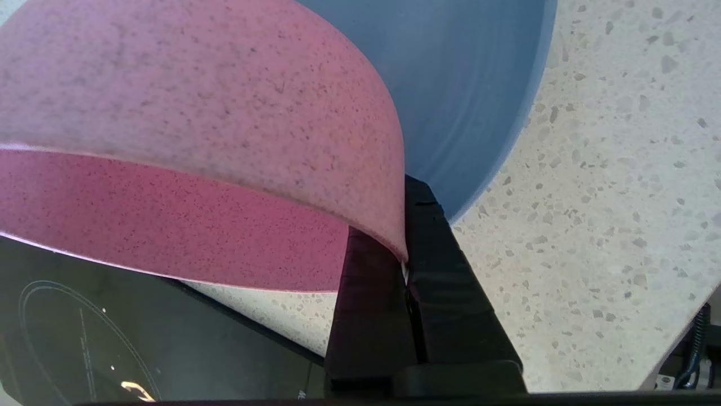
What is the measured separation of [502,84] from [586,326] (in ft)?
0.325

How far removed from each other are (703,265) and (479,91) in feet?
0.311

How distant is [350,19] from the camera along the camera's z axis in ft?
0.458

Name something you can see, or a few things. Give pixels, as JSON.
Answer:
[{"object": "pink bowl", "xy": [186, 130]}]

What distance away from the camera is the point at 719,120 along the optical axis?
108 mm

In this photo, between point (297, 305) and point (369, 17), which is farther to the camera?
point (297, 305)

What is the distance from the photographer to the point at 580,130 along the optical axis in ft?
0.401

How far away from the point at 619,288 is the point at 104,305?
34.3cm

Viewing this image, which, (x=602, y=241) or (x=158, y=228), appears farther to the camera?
(x=158, y=228)

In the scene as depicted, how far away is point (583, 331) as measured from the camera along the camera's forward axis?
0.142 metres

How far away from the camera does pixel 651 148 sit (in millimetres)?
116

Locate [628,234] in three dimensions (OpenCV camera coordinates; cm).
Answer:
(9.4, 0.9, 12.6)

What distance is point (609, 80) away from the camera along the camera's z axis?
11.5cm

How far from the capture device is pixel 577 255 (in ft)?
0.442

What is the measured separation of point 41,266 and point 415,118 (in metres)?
0.350

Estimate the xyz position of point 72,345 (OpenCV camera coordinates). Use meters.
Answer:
(-0.270, 0.130, 0.344)

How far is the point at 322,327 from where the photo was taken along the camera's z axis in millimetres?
211

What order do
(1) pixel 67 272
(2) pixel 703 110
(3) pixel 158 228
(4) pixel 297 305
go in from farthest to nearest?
(1) pixel 67 272
(4) pixel 297 305
(3) pixel 158 228
(2) pixel 703 110
